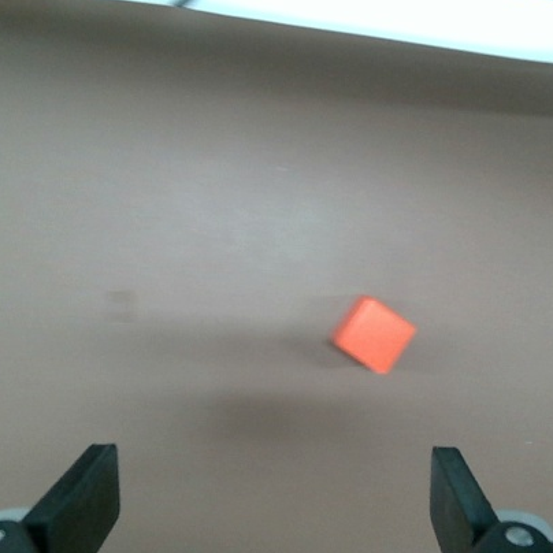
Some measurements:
In reality, the orange cube at pixel (374, 333) is six centimetres wide.
The range from the camera to the orange cube at pixel (374, 333) is forty-six centimetres.
